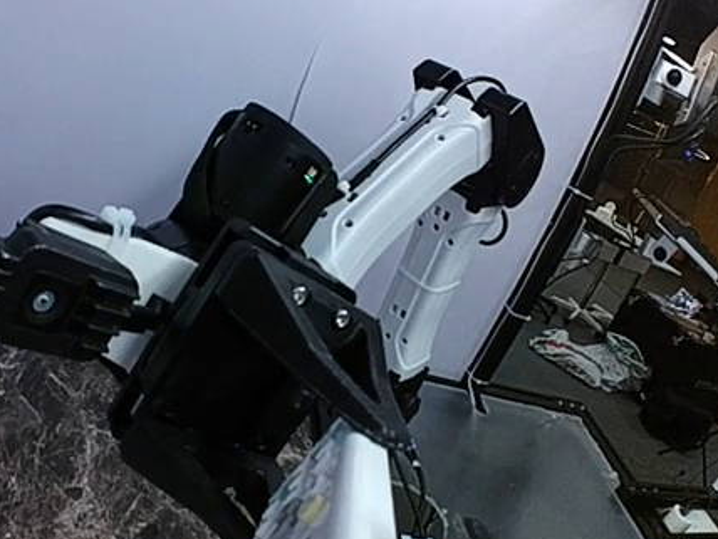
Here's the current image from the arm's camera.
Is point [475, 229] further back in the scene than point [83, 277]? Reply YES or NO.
YES
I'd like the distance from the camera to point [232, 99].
26.3 inches
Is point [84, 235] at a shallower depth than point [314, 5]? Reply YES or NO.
YES
